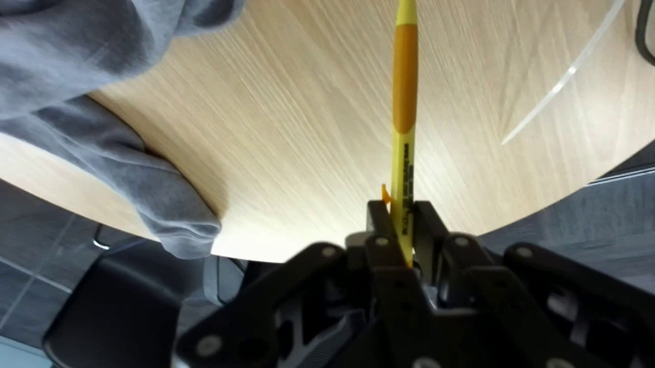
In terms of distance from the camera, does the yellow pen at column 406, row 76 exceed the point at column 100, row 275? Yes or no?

No.

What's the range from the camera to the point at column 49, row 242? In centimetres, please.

Approximately 242.9 cm.

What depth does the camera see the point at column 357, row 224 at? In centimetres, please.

Approximately 54.6 cm.

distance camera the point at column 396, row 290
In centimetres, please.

Approximately 9.5 cm.

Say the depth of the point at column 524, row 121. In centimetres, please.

Approximately 37.8 cm.

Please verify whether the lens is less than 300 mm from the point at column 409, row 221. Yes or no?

Yes.

